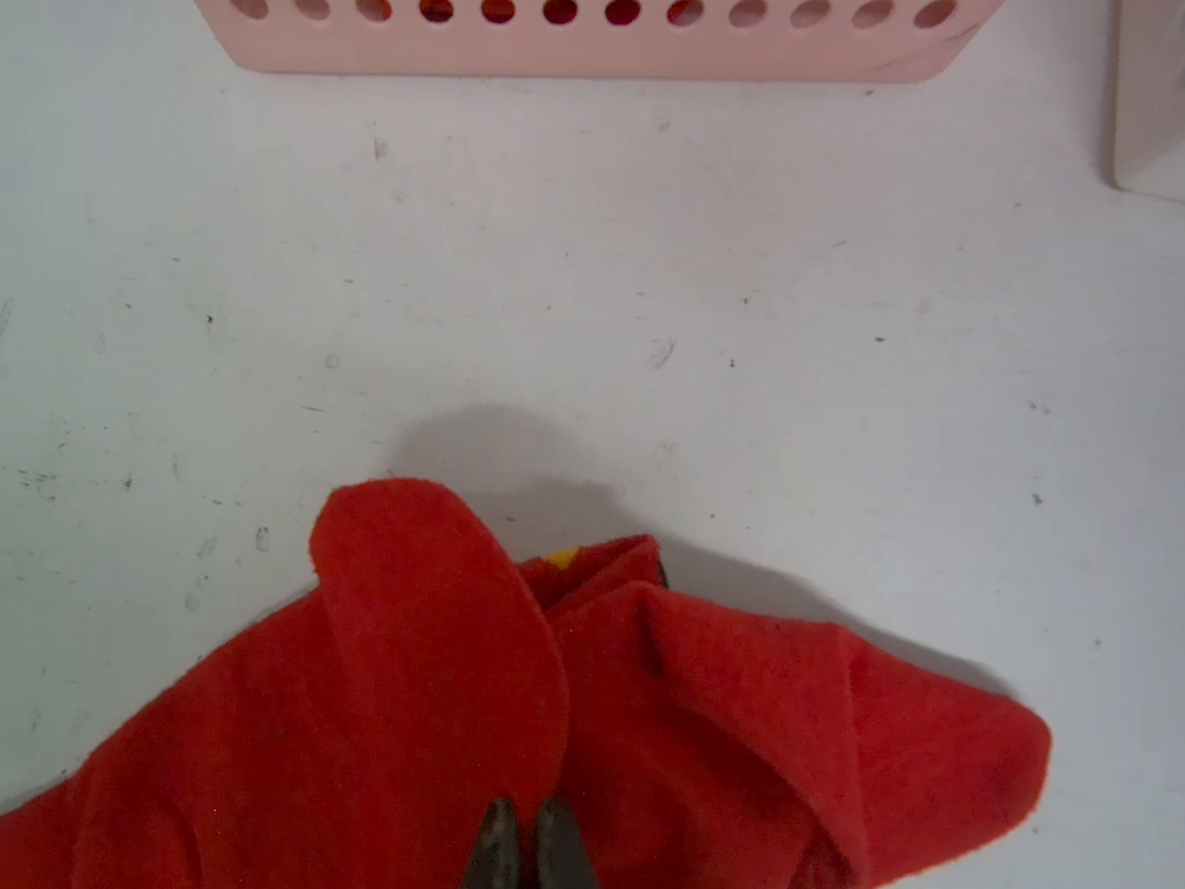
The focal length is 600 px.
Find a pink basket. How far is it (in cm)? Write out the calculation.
Location: (744, 23)
Opposite edges: (209, 24), (981, 24)
Apparent span = 981 - 209 = 772 px
True span: about 18.7 cm
Distance from the camera = focal length * true span / apparent span = 600 * 18.7 / 772 = 14.5 cm
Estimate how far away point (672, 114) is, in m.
0.16
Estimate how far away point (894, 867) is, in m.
0.13
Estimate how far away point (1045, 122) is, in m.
0.16
